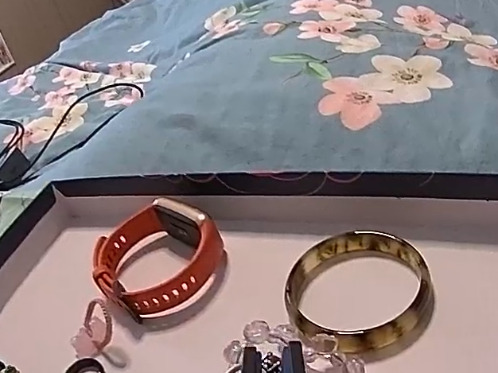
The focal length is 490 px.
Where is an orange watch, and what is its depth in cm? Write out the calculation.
Location: (191, 227)
Edges: (105, 296), (213, 222)
Apparent span = √((213 - 105)² + (296 - 222)²) = 131 px
Actual span ≈ 6.4 cm
Distance = focal length × actual span / apparent span = 490 × 6.4 / 131 = 23.9 cm
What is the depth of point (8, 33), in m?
2.066
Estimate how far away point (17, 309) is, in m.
0.262
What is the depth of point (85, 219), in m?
0.307
